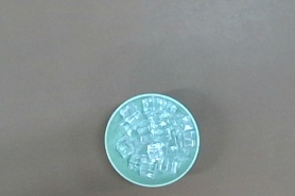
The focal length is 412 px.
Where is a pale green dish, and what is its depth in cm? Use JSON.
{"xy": [114, 120], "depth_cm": 58.8}
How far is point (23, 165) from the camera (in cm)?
64.4
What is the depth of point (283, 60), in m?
0.616
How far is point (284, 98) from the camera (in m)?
0.622
